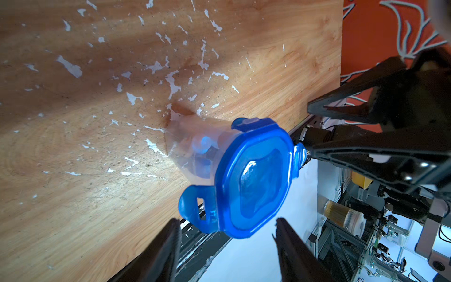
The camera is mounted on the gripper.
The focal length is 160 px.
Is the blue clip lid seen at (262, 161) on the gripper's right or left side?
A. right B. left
A
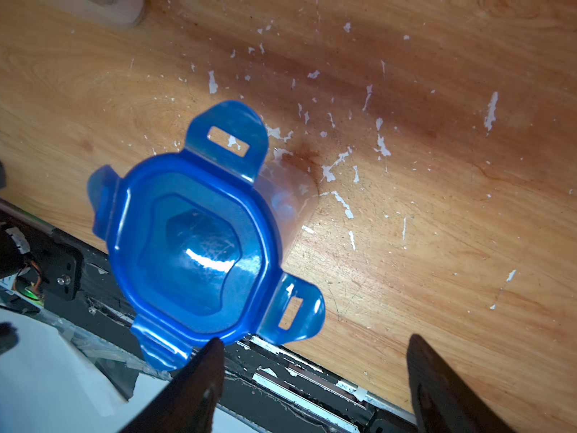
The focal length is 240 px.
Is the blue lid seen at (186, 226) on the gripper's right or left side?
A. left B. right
A
